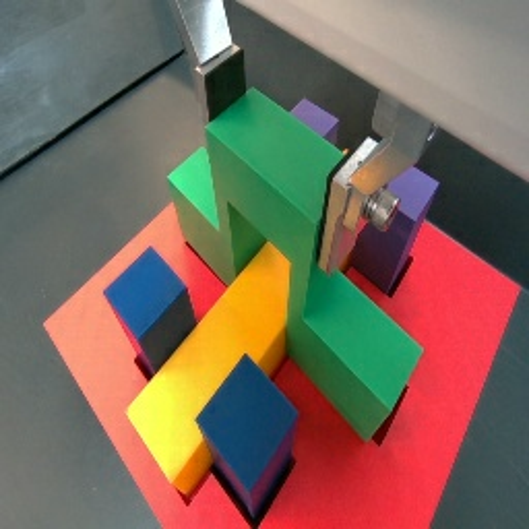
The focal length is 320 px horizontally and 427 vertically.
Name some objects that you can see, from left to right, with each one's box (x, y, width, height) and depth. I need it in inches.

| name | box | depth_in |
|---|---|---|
| red square board | [45, 205, 474, 324] | 8.3 |
| blue block | [105, 248, 91, 126] | 6.1 |
| yellow block | [128, 244, 161, 252] | 7.1 |
| blue block | [196, 355, 102, 164] | 5.0 |
| purple block | [291, 99, 48, 46] | 8.4 |
| purple block | [351, 167, 87, 126] | 8.1 |

